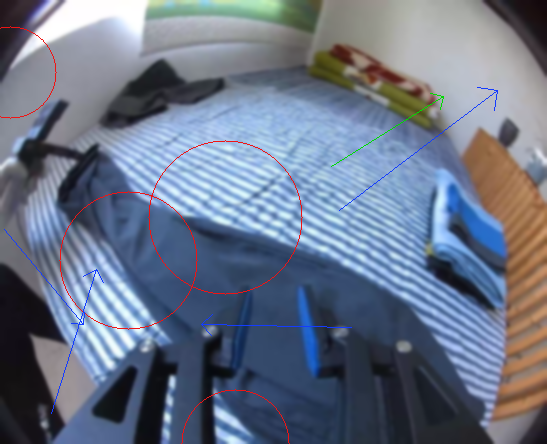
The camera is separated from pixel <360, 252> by 0.297 m.
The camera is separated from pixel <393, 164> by 0.484 m.
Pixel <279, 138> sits 0.452 m from the camera.
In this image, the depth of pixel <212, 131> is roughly 0.438 m.
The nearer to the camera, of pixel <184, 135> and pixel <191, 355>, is pixel <191, 355>.
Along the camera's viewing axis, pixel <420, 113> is 0.867 m out.
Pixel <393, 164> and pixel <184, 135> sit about 0.537 m from each other.
